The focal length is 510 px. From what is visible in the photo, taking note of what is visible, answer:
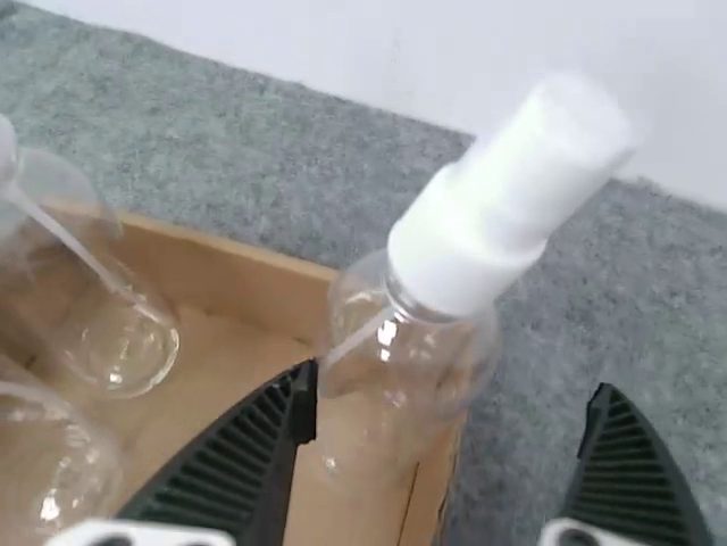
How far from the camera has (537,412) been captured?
0.205 m

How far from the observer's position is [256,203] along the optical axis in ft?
0.837

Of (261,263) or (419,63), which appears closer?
(261,263)

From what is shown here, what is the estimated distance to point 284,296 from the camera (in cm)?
18.6

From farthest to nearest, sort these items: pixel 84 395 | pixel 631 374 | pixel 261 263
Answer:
1. pixel 631 374
2. pixel 84 395
3. pixel 261 263

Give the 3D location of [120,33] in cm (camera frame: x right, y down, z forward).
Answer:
(-16.0, -15.1, 32.3)

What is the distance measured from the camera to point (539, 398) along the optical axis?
0.208m

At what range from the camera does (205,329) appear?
0.698 feet

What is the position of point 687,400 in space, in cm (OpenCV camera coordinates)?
(12.9, 5.2, 21.1)

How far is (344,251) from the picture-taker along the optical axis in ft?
0.793

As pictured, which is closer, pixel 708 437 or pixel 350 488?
pixel 350 488

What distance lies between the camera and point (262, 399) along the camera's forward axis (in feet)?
0.337

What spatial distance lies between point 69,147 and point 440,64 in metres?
0.197

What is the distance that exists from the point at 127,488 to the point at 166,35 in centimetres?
26.3

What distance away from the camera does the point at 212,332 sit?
0.696 feet

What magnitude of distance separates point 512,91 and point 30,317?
9.27 inches

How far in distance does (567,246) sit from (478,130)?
0.277ft

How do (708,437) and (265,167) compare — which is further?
(265,167)

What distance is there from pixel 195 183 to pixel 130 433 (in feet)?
0.415

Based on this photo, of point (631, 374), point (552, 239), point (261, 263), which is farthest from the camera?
point (552, 239)

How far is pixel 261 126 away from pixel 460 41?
0.378 ft

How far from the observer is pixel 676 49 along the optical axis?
0.716ft

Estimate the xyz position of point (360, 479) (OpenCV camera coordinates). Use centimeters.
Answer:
(-0.5, 7.3, 18.4)
